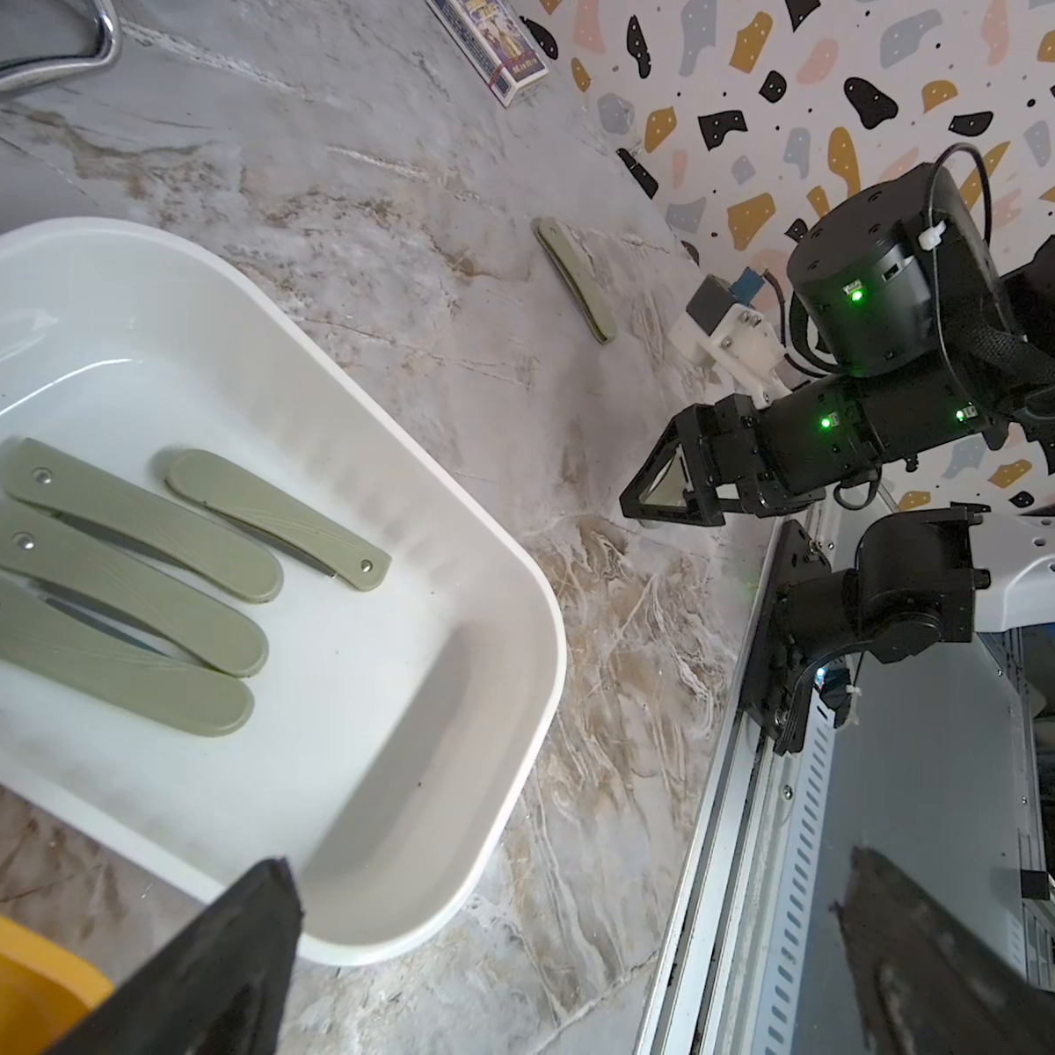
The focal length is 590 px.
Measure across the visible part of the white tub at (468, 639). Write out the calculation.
Actual size ≈ 16.5 cm
Edge pixels: (5, 786), (288, 316)
Size in the image = √((288 - 5)² + (786 - 316)²) = 549 px
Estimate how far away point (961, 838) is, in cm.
61.5
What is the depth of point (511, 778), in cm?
23.9
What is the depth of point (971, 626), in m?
0.383
